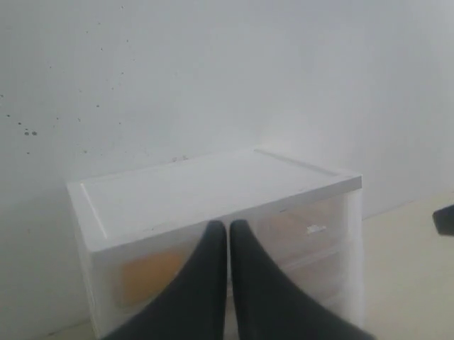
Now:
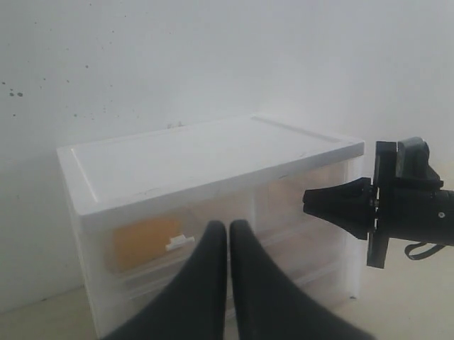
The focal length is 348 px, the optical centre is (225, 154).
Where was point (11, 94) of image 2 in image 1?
[26, 133]
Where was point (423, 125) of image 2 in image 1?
[422, 154]
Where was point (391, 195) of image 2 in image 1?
moved
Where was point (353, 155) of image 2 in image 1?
[351, 188]
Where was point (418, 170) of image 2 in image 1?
moved
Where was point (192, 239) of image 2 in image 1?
hidden
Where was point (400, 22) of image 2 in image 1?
[394, 56]
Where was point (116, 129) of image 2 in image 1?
[124, 164]
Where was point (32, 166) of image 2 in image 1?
[42, 201]
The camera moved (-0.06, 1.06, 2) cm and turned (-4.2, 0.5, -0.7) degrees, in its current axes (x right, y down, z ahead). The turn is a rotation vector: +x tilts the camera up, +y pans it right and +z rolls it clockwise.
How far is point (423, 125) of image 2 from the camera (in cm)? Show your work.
Match in image 1: (422, 154)
Lens distortion: small
With the camera's turn undone = (422, 154) rotated by (4.2, -0.5, 0.7) degrees = (419, 131)
Parallax in y = 131 − 125 = 6 px, too small to triangulate
Depth by eye ≈ 88.1 cm
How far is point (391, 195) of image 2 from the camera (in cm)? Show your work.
Match in image 1: it moved, so can't triangulate
Depth by eye ≈ 33.9 cm
